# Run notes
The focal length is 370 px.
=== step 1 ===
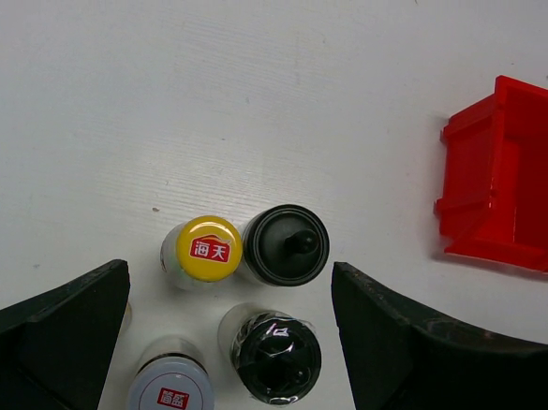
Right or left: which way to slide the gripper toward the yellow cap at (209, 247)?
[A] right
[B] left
B
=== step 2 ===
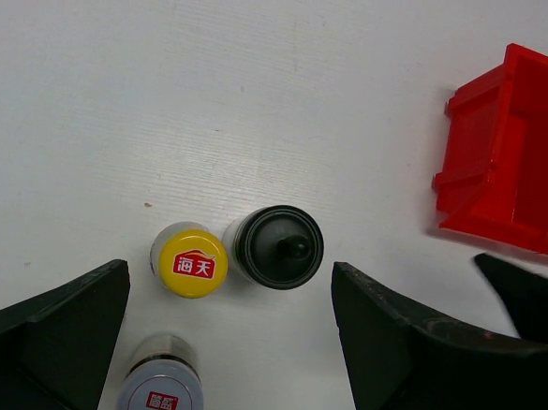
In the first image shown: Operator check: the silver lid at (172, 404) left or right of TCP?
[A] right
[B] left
B
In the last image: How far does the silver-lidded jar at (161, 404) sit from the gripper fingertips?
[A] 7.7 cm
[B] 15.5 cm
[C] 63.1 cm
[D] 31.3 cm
B
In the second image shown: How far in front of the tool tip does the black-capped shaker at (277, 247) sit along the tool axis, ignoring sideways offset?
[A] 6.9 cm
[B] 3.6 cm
A
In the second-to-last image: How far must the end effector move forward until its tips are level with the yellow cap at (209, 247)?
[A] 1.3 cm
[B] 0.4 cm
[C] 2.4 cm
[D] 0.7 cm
C
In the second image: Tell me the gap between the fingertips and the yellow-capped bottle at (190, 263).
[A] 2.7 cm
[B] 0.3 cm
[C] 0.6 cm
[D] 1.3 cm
A
